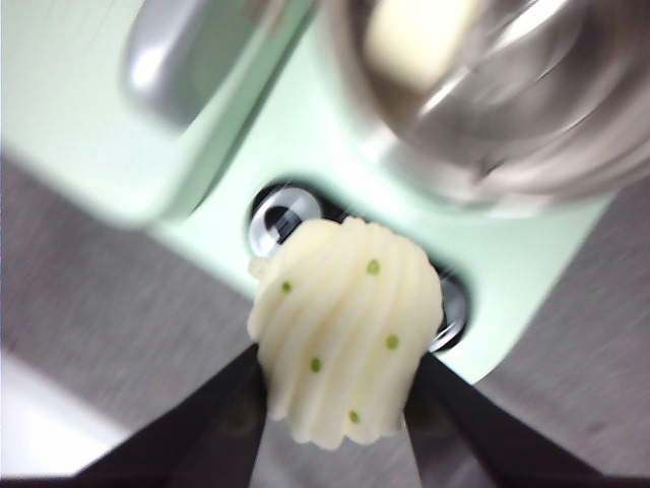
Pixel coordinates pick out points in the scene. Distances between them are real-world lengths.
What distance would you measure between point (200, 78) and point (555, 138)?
0.150 metres

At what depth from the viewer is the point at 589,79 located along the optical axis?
6.93 inches

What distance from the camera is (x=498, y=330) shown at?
0.242 meters

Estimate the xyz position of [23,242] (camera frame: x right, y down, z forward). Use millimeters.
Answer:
(-215, 0, 319)

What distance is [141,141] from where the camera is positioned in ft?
0.710

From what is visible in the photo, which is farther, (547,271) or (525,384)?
(525,384)

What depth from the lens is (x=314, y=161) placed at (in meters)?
0.244

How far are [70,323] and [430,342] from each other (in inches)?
11.71

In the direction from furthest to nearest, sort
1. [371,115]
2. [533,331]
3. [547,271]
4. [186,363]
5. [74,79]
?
[186,363]
[533,331]
[547,271]
[74,79]
[371,115]

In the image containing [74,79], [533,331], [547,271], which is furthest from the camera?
[533,331]

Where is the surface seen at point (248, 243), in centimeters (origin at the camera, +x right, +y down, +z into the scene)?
(-4.6, 0.0, 24.7)

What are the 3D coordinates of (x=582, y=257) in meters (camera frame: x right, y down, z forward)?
(0.156, 0.009, 0.287)

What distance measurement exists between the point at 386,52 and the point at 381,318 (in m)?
0.121

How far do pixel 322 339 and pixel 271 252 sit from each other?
0.445 feet

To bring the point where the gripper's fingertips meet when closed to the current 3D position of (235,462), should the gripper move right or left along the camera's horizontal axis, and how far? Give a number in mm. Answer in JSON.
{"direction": "left", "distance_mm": 21}

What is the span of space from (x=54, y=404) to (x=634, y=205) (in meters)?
0.407

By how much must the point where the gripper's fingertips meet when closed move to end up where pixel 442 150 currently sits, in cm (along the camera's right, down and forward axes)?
(3.9, -6.3, 4.3)

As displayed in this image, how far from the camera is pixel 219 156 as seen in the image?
0.238 meters

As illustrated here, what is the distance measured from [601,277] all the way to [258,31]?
0.246 meters

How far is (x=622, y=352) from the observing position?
0.289 metres

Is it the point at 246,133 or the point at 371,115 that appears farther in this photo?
the point at 246,133

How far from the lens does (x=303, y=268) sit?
106mm

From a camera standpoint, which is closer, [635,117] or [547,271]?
[635,117]

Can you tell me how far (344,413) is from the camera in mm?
98

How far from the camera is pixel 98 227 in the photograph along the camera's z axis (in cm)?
31.4

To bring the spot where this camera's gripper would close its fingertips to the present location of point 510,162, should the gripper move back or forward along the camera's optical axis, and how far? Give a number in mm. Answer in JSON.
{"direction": "forward", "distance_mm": 47}

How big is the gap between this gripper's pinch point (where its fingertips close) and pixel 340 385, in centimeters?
2.5
